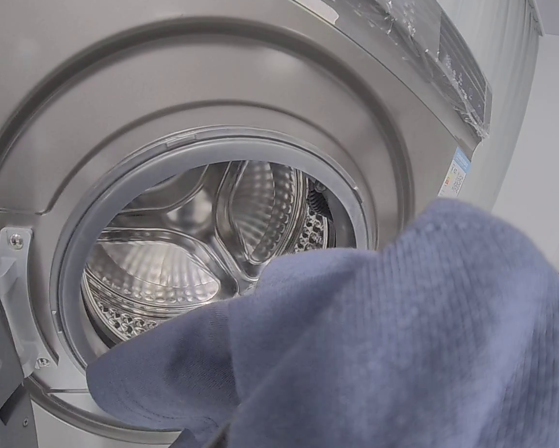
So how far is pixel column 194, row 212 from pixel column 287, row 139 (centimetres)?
32.7

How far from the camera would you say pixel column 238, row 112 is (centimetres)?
16.8

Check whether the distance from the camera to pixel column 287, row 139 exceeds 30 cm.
no

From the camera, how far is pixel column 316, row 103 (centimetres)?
18.9

